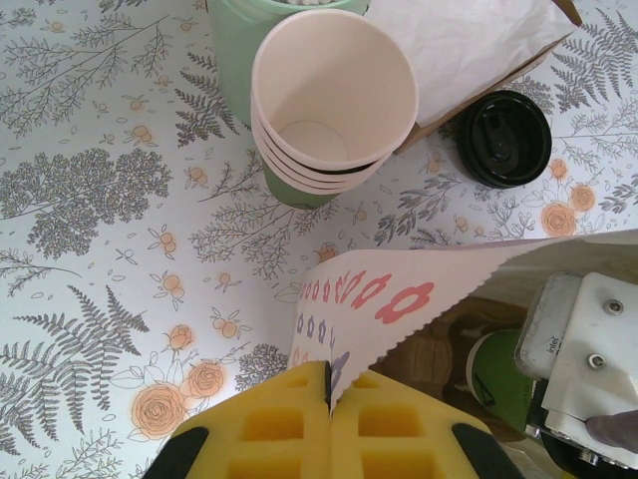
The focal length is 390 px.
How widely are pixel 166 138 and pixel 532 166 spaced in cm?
33.5

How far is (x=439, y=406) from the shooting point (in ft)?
0.229

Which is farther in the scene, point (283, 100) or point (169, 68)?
point (169, 68)

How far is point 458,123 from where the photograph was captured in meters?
0.381

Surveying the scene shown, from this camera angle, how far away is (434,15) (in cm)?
35.5

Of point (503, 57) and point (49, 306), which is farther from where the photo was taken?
point (503, 57)

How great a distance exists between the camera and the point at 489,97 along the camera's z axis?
35.4cm

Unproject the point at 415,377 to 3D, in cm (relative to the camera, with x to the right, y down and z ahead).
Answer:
(7.4, 11.0, 30.9)

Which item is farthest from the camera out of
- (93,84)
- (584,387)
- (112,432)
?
(93,84)

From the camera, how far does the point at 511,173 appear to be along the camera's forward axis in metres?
0.366

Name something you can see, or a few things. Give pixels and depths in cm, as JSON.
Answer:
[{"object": "green holder", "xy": [235, 50], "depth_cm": 25.6}, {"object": "loose black lid", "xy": [502, 139], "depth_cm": 37.4}]

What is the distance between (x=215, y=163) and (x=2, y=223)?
0.172m

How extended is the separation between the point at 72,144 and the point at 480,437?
369 mm

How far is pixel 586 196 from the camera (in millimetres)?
402

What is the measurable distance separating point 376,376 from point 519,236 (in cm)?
35.2

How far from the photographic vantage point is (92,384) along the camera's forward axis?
29.7cm

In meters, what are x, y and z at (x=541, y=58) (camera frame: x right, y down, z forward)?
(0.220, -0.182, 0.385)

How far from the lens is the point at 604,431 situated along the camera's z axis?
114mm
